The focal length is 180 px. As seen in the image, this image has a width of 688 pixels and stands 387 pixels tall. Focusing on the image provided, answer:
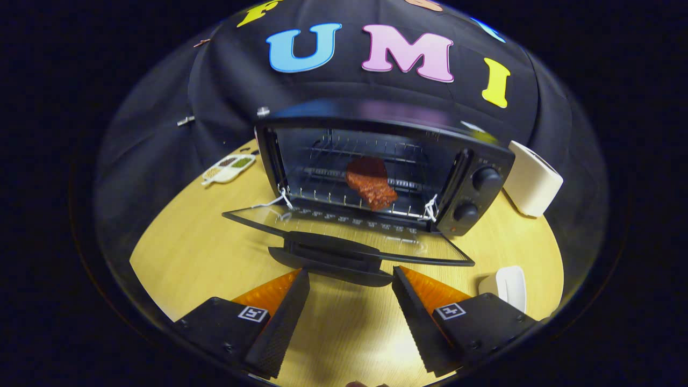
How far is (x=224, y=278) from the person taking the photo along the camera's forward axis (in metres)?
0.20

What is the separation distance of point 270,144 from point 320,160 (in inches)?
5.91

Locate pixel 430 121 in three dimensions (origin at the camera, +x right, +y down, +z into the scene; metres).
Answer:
(0.098, -0.110, 0.178)

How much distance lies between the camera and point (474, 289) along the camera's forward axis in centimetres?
18.4

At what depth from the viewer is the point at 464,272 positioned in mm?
211

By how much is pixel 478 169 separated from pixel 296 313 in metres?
0.24

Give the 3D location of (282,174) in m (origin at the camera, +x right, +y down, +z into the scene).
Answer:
(-0.105, -0.048, 0.261)

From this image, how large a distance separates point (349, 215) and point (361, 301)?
15.5cm

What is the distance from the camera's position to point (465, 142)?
0.15 m

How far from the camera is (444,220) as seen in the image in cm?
23.1

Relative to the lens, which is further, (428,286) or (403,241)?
(403,241)

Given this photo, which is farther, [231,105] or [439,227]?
[231,105]

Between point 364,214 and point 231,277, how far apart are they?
0.25 m

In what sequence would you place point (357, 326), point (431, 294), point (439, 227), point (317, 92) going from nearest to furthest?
point (431, 294) < point (357, 326) < point (439, 227) < point (317, 92)

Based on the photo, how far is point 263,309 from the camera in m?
0.07

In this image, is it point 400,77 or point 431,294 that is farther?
point 400,77

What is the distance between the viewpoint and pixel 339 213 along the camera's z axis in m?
0.29

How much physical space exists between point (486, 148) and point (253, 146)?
2.261ft

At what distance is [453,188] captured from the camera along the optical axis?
19.5 cm

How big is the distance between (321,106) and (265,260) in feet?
0.91

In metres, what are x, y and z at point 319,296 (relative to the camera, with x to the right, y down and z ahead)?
(-0.039, 0.142, 0.193)

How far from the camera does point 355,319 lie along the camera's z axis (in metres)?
0.17

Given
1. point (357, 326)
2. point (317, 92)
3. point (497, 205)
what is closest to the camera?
point (357, 326)
